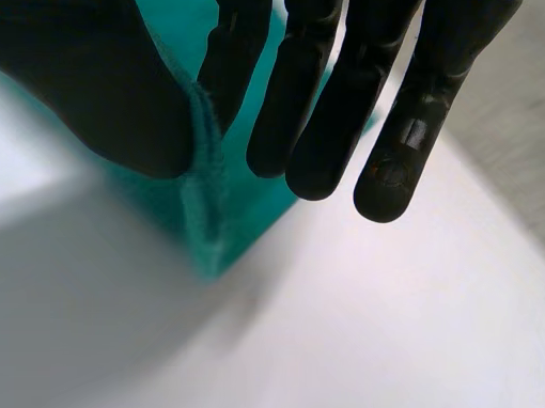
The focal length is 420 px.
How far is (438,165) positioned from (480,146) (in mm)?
100

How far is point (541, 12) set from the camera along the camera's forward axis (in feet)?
1.645

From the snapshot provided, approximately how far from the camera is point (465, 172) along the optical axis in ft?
1.866

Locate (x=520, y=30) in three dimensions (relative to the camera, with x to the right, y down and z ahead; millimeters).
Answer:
(296, -207, 516)

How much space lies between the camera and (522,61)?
0.526 meters

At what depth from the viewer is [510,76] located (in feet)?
1.764

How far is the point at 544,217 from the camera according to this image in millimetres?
576

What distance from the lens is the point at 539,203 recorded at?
0.574 metres

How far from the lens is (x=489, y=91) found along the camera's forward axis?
554 mm

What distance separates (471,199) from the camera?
0.536 meters

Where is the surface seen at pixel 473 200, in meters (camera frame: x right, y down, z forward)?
(0.253, -0.005, 0.540)

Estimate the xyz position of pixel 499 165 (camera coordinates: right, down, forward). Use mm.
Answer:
(305, -52, 579)

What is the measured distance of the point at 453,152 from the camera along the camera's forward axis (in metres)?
0.575
